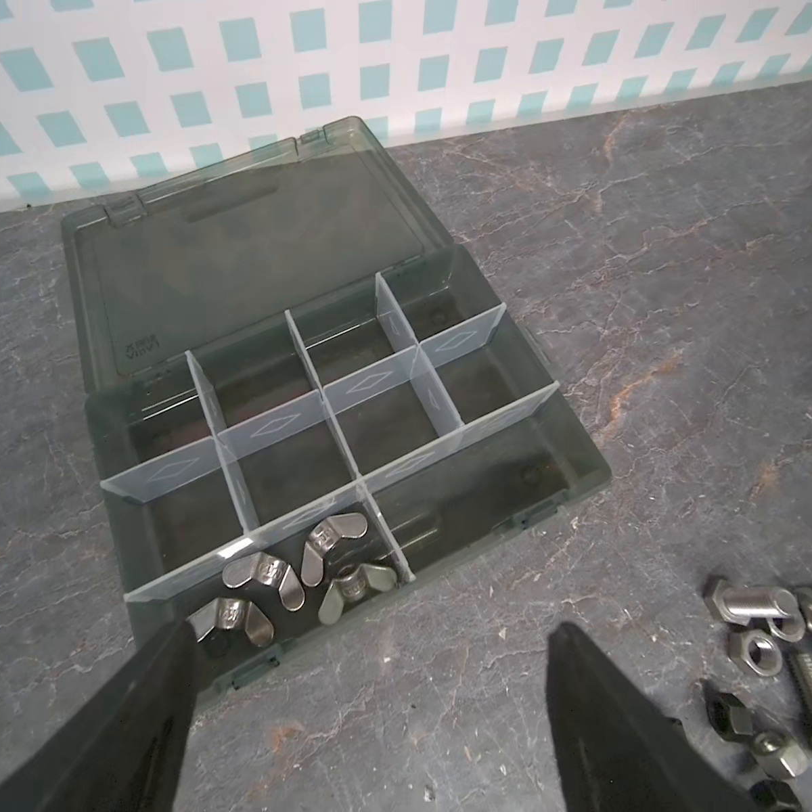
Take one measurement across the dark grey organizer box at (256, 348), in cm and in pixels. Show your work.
Actual span: about 40.3 cm
Opposite edges: (164, 181), (393, 593)
Apparent span = sqrt((393 - 164)^2 + (593 - 181)^2) = 471 px
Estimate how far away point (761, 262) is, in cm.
41.2
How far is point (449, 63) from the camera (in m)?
0.452
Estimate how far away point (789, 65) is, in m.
0.540
